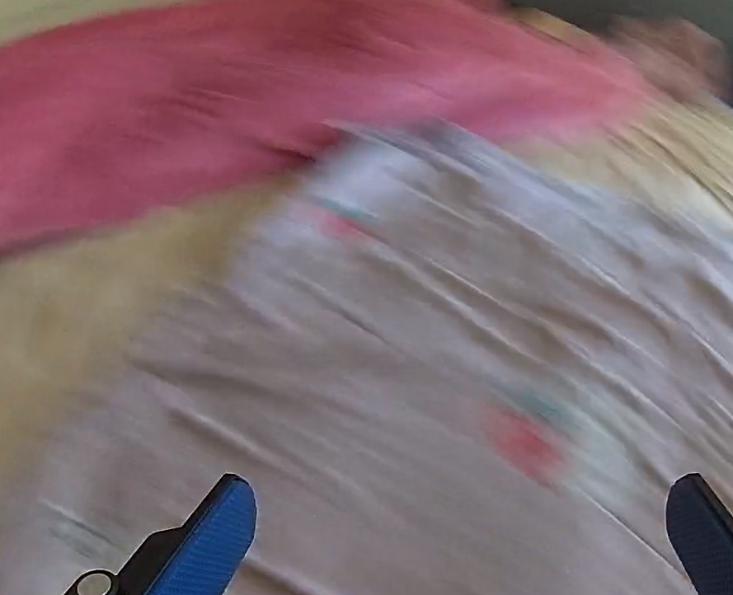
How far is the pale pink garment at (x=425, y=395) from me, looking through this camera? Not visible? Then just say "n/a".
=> That's 345 millimeters.
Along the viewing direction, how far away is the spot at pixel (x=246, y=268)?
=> Around 468 millimeters.
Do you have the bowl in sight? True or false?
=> False.
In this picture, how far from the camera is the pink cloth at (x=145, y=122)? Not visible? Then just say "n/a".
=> Roughly 633 millimeters from the viewpoint.
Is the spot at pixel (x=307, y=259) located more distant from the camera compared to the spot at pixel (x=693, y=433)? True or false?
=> True.
